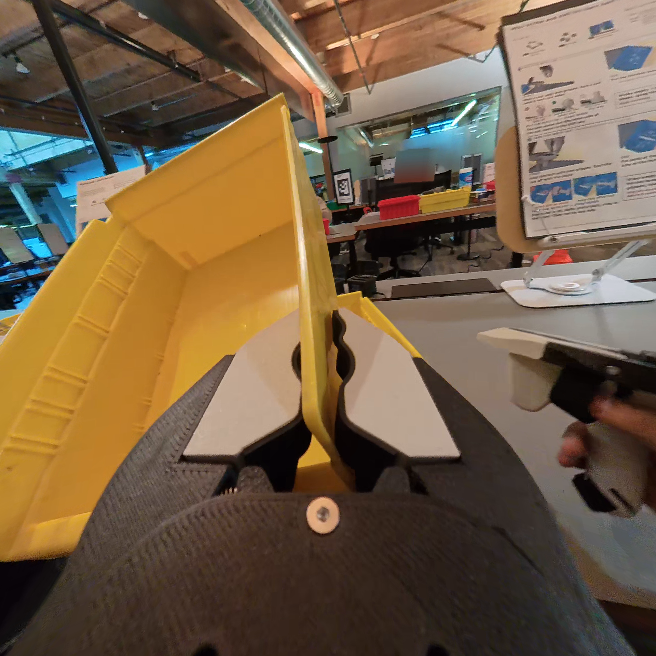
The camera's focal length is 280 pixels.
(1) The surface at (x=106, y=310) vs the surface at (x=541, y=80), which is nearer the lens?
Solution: The surface at (x=106, y=310).
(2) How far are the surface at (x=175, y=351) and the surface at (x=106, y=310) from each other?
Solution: Approx. 6.4 cm.
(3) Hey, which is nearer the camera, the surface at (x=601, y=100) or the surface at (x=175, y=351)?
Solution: The surface at (x=175, y=351).
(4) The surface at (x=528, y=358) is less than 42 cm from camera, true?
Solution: Yep.
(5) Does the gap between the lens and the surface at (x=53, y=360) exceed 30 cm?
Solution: Nope.
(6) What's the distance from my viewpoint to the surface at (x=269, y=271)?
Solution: Approx. 27.7 cm.
